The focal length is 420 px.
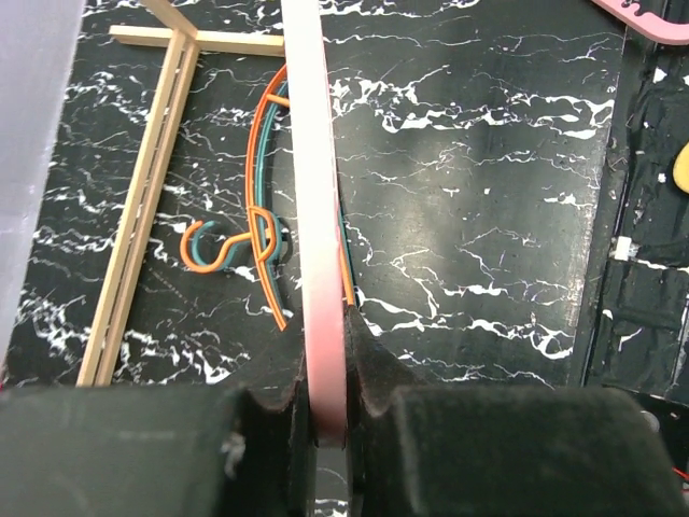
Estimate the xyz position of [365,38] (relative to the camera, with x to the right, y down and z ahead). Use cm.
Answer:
(3.2, -25.0, 47.1)

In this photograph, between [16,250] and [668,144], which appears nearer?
[668,144]

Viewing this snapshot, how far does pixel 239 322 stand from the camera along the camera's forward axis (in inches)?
19.10

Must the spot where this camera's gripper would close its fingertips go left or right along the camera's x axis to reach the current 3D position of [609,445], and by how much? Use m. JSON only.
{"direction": "right", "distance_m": 0.022}

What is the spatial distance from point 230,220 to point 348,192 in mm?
147

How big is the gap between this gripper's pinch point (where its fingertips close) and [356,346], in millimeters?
46

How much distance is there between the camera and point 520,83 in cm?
41.4

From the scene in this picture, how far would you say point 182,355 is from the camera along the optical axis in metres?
0.505

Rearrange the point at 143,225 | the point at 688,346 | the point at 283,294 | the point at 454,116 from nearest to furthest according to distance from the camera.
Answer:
the point at 688,346 → the point at 454,116 → the point at 283,294 → the point at 143,225

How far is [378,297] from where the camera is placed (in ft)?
1.436

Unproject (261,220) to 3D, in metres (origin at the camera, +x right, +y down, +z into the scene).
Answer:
(-0.084, -0.045, 0.469)

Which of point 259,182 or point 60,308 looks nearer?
point 259,182

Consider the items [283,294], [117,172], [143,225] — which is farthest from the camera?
[117,172]

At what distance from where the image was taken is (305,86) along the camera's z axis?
84mm

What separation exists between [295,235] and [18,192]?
0.429 metres

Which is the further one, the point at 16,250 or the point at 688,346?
the point at 16,250

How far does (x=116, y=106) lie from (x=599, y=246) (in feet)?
2.008

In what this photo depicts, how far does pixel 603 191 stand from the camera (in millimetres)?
383

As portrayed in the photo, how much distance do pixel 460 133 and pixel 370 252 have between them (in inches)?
5.97

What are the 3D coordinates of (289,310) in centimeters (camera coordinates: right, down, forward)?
(-5.2, 5.5, 46.7)

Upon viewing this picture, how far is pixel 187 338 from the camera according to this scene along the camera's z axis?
0.505 meters

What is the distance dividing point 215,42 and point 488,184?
0.367 m

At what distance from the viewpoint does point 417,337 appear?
421 millimetres

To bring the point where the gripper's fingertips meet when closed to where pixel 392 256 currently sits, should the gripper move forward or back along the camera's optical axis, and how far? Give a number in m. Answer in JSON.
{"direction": "forward", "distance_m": 0.288}

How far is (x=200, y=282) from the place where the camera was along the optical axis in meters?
0.507

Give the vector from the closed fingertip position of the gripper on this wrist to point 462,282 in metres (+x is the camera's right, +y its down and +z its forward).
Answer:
(0.125, 0.002, 0.264)

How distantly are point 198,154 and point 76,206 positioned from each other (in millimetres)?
206
